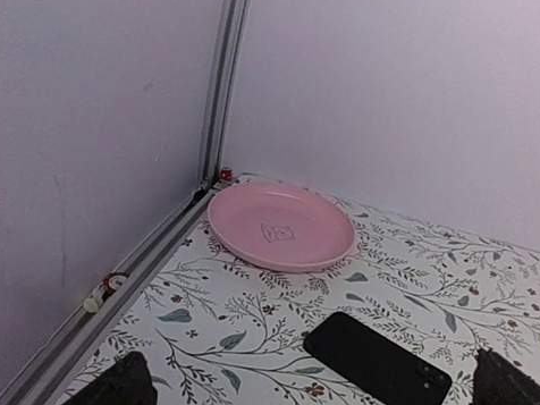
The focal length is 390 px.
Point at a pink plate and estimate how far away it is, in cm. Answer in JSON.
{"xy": [278, 227], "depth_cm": 52.7}
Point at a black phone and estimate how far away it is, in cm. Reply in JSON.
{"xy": [391, 374], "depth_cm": 33.5}
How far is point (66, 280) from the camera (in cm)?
33.9
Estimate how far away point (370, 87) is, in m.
0.587
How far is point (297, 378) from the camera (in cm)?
31.8
